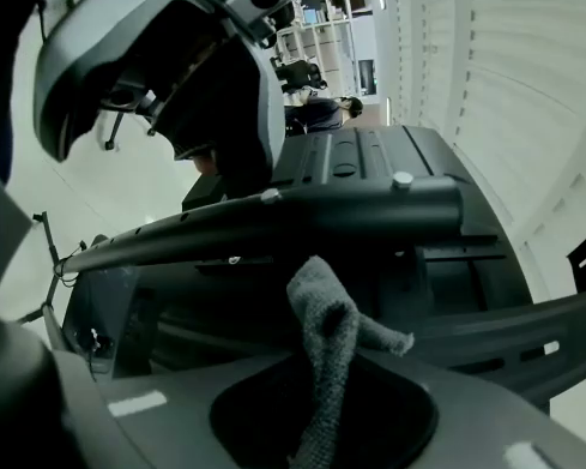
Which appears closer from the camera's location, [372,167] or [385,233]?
[385,233]

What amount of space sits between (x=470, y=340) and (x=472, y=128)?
106.49 inches

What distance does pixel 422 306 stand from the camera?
9.6 centimetres

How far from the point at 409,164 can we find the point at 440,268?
0.795ft

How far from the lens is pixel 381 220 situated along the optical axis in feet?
0.352

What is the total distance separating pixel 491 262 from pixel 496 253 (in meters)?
0.036

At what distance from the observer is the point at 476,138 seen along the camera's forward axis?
132.4 cm

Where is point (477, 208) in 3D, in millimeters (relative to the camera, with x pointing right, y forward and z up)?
(321, 220, 57)

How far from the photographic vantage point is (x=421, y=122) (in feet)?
9.086

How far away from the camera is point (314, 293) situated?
0.314 feet

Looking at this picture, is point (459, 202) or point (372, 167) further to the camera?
point (372, 167)

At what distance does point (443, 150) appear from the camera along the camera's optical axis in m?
0.343

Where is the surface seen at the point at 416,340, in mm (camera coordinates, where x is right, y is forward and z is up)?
(80, 90, -70)

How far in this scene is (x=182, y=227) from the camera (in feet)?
0.515

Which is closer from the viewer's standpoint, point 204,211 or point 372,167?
point 204,211

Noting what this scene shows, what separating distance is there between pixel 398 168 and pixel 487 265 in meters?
0.242

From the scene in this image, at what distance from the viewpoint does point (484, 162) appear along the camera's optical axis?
4.107 feet

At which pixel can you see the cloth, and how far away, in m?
[324,353], 0.074 m
